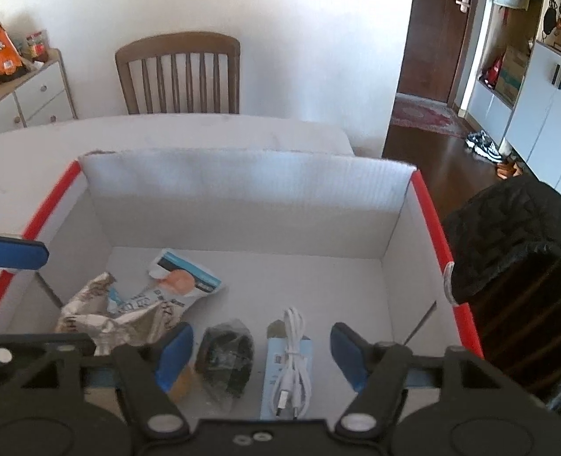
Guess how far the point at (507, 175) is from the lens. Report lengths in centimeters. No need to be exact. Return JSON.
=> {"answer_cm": 184}
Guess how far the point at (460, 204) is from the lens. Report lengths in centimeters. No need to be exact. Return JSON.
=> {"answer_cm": 164}
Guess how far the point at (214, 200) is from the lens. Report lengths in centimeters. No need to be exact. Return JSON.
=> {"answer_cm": 26}
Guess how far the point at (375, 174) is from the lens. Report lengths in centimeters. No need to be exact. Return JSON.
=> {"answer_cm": 24}
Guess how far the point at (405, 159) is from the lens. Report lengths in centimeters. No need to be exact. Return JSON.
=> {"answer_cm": 191}
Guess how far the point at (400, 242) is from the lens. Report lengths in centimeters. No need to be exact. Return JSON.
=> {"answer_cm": 26}
